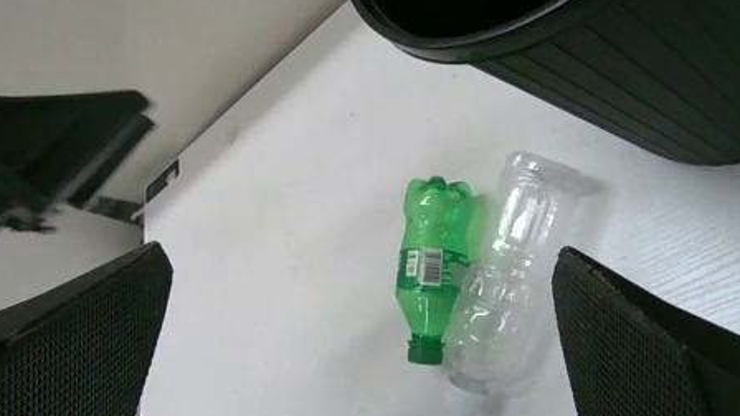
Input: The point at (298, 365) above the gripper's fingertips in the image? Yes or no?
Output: no
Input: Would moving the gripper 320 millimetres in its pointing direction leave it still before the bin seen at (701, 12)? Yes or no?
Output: no
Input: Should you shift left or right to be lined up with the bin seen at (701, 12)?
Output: right
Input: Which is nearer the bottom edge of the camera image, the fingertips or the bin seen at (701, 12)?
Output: the fingertips
